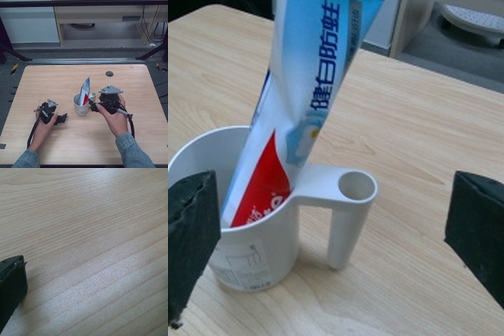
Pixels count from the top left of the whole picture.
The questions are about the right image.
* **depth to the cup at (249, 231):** 14.8 cm
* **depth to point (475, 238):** 8.6 cm
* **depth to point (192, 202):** 7.3 cm
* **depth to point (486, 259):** 8.2 cm
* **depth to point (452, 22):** 181.5 cm
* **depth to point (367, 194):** 17.0 cm
